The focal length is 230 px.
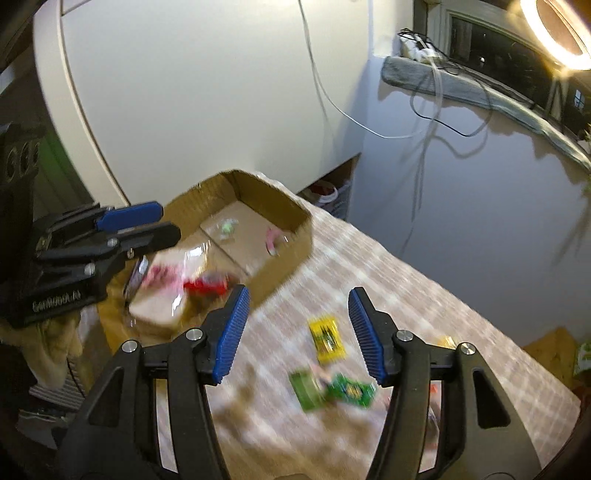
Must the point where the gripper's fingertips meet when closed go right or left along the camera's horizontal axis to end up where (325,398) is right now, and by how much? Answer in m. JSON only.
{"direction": "right", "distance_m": 0.026}

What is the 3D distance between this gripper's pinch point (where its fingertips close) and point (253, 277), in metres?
0.079

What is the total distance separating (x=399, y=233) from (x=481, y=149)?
42.5 centimetres

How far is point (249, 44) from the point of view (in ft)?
0.839

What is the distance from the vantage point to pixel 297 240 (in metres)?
0.228

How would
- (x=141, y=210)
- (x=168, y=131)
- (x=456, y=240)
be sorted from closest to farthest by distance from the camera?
(x=141, y=210), (x=168, y=131), (x=456, y=240)

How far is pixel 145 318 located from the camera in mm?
188

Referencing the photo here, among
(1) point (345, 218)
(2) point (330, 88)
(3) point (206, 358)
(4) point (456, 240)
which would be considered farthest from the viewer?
(1) point (345, 218)

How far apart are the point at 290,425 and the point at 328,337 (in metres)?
0.099

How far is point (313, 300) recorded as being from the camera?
0.241 meters

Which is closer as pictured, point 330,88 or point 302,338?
point 302,338

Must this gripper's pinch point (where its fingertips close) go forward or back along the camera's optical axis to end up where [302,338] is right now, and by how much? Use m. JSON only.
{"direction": "forward", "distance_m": 0.085}

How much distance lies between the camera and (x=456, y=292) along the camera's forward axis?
2.135 ft

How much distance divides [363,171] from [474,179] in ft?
1.228

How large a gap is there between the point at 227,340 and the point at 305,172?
503 millimetres

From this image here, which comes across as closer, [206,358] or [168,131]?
[206,358]

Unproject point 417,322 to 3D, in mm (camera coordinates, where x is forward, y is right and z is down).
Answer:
(210, 132, 98)

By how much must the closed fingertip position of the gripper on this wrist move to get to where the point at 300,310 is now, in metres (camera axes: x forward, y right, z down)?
(0.105, 0.002, 0.047)

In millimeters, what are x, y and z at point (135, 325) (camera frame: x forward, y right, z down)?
(195, -184, 106)

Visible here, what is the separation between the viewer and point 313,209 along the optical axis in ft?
1.084

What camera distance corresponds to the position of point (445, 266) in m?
0.646

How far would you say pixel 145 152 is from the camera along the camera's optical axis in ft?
0.820

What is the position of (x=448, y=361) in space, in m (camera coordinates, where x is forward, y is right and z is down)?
(0.062, 0.057, 0.049)

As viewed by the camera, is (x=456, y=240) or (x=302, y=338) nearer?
(x=302, y=338)

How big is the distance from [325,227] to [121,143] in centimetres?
30.4

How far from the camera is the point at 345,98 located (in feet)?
1.579

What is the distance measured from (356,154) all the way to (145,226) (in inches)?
25.75
